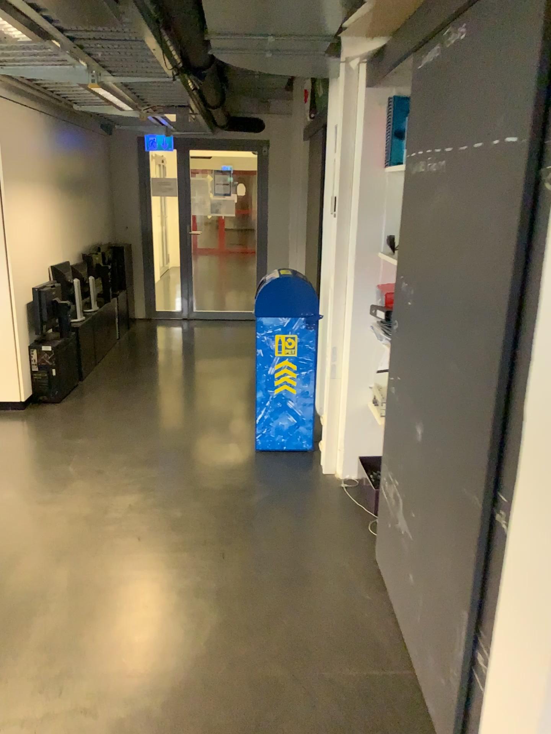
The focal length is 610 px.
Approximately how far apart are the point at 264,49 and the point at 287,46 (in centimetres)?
11

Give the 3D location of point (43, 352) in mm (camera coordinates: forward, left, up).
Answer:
(4324, 1641, 44)

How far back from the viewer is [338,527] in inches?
114

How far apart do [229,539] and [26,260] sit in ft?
8.67

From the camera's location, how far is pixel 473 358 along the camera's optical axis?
1521mm

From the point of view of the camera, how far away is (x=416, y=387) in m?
2.05

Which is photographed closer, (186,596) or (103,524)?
(186,596)

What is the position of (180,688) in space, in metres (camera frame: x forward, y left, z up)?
(1.94, 0.30, -1.05)

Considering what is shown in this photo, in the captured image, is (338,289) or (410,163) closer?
(410,163)

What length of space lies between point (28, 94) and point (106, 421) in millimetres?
2269

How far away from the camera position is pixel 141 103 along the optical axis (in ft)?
13.8

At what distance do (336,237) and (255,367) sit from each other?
2.96ft

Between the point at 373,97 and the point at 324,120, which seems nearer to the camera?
the point at 373,97

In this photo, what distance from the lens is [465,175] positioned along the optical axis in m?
1.58

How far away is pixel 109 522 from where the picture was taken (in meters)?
2.89

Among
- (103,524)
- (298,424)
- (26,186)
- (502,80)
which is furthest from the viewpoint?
(26,186)

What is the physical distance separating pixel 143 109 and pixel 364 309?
248 centimetres

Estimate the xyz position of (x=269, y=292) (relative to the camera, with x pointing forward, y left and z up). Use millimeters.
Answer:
(3496, 26, 382)

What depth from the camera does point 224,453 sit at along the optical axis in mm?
3695

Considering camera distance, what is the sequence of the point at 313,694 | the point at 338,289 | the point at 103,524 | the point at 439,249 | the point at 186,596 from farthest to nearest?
1. the point at 338,289
2. the point at 103,524
3. the point at 186,596
4. the point at 313,694
5. the point at 439,249

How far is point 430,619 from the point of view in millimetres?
1826

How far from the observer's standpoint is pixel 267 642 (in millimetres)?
2150

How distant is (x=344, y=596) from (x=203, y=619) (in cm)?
56
